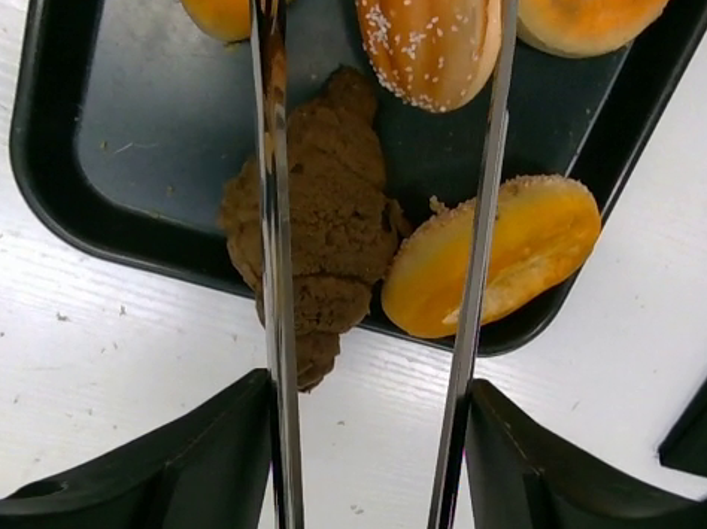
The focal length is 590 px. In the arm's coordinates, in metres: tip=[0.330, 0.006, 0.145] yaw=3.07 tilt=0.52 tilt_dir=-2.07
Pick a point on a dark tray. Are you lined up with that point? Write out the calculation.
Dark tray: at (133, 119)
Spot straight below the gripper: (329, 288)
Gap right in the image ≈ -0.068 m
Gap up in the image ≈ 0.055 m
Image right, in the arm's axes = (cos(yaw), sin(yaw)) = (cos(3.07), sin(3.07)) = (-0.997, 0.072)
Image up, in the arm's axes = (-sin(yaw), cos(yaw)) = (-0.072, -0.997)
Move = gap right * image right + gap up * image up = -0.068 * (-0.997, 0.072) + 0.055 * (-0.072, -0.997) = (0.064, -0.060) m
Target = tip + move = (0.330, 0.006) + (0.064, -0.060) = (0.394, -0.054) m
Length of the move = sqrt(0.064^2 + (-0.060)^2) = 0.088 m
Lined up (within 0.02 m)? 0.088 >= 0.02, so no
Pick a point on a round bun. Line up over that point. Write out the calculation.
Round bun: at (428, 12)
Spot straight below the gripper: (329, 288)
Gap right in the image ≈ 0.037 m
Gap up in the image ≈ 0.091 m
Image right, in the arm's axes = (cos(yaw), sin(yaw)) = (cos(3.07), sin(3.07)) = (-0.997, 0.072)
Image up, in the arm's axes = (-sin(yaw), cos(yaw)) = (-0.072, -0.997)
Move = gap right * image right + gap up * image up = 0.037 * (-0.997, 0.072) + 0.091 * (-0.072, -0.997) = (-0.043, -0.088) m
Target = tip + move = (0.330, 0.006) + (-0.043, -0.088) = (0.287, -0.082) m
Length of the move = sqrt((-0.043)^2 + (-0.088)^2) = 0.098 m
Already lined up (within 0.02 m)? 0.098 >= 0.02, so no
